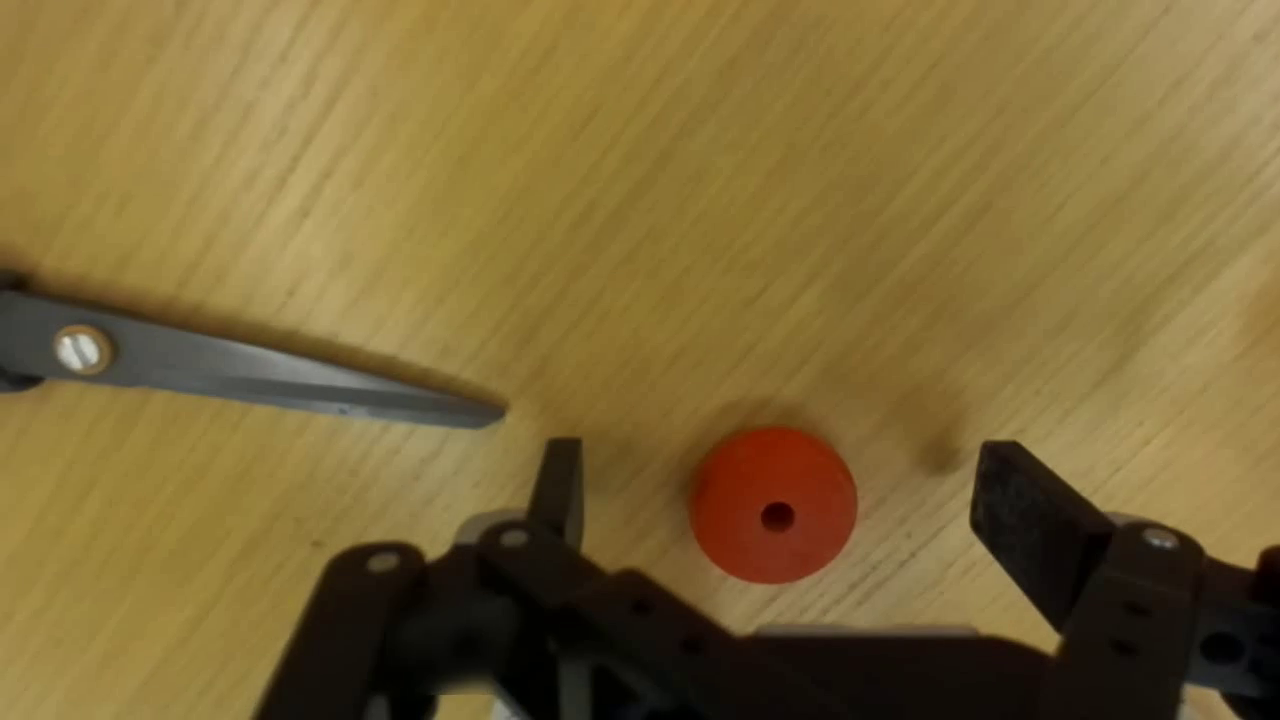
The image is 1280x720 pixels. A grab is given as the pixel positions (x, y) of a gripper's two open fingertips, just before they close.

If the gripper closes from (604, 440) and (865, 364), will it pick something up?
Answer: No

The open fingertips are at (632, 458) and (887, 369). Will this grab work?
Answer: No

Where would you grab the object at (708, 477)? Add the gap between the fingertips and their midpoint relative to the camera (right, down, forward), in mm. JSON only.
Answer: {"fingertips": [[646, 536], [891, 452]], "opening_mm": 59, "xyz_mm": [28, 30, 168]}

